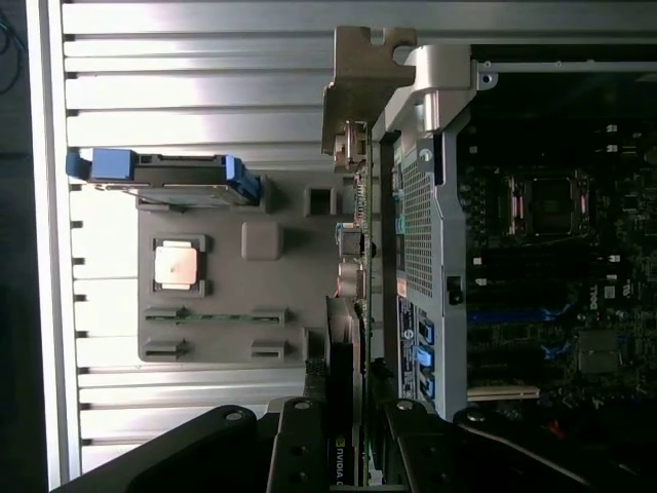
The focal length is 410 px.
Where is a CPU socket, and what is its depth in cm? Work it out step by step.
Location: (548, 200)
Edge pixels: (508, 205), (589, 203)
Size in pixels = sqrt((589 - 508)^2 + (205 - 203)^2) = 81 px
Actual size: about 8.9 cm
Distance = focal length * actual size / size in pixels = 410 * 8.9 / 81 = 45.0 cm
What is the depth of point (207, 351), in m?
0.436
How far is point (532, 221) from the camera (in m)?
0.427
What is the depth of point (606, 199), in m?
0.433
